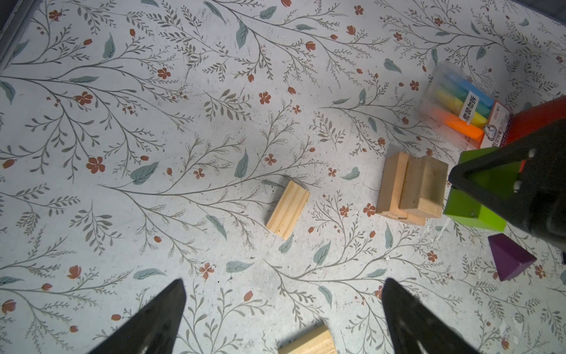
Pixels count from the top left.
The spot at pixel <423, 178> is 5.8 centimeters above the table.
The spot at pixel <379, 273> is 0.0 centimeters above the table.
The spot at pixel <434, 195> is 5.8 centimeters above the table.
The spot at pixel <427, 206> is 5.8 centimeters above the table.
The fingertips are 14.7 centimeters off the table.
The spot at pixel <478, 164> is 11.7 centimeters above the table.
